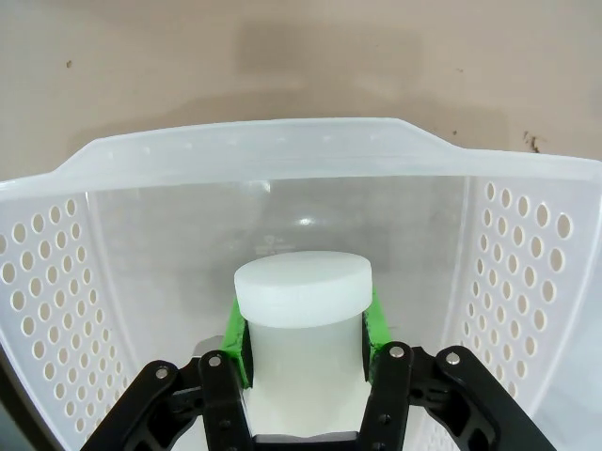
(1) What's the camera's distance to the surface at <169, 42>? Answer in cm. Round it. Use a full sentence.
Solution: The distance between the lens and the surface at <169, 42> is 12 centimetres.
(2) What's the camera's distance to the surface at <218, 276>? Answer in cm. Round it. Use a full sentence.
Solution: The distance between the lens and the surface at <218, 276> is 16 centimetres.
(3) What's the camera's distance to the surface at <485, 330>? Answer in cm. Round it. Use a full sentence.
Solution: The distance between the lens and the surface at <485, 330> is 14 centimetres.
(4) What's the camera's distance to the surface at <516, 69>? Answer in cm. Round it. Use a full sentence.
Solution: The distance between the lens and the surface at <516, 69> is 13 centimetres.
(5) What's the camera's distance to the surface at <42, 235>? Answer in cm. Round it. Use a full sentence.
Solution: The distance between the lens and the surface at <42, 235> is 12 centimetres.
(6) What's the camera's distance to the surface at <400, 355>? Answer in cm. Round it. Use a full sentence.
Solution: The distance between the lens and the surface at <400, 355> is 10 centimetres.
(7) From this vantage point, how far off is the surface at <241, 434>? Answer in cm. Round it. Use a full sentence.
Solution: From the lens, the surface at <241, 434> is about 7 centimetres away.
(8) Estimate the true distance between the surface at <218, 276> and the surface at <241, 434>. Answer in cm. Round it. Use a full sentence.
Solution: The 3D distance between the surface at <218, 276> and the surface at <241, 434> comes to 10 centimetres.
